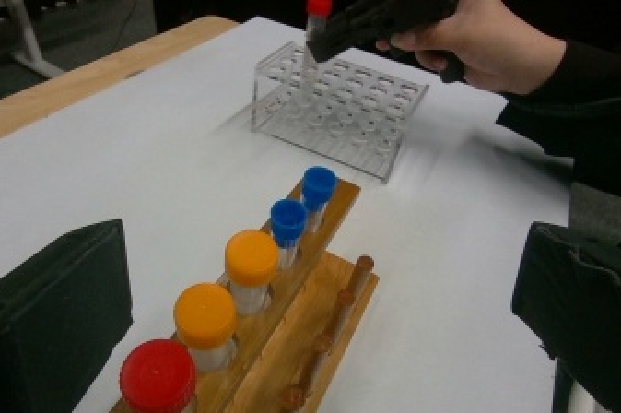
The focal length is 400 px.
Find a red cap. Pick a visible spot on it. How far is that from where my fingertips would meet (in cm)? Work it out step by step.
Where the fingertips would meet: pixel (317, 248), depth ≈ 11.4 cm
Red cap: pixel (159, 377), depth ≈ 11.4 cm
Ahead = object depth - fingertip depth = 11.4 - 11.4 = 0.0 cm
Right of the fingertips ≈ -4.5 cm
Down from the fingertips ≈ 3.7 cm
Distance = sqrt(ahead^2 + right^2 + down^2) = sqrt(0.0^2 + (-4.5)^2 + 3.7^2) = 5.8 cm
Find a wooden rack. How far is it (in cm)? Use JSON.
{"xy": [327, 277], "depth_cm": 28.7}
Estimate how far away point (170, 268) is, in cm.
29.6
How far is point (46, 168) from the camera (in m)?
0.358
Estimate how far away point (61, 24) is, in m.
2.004
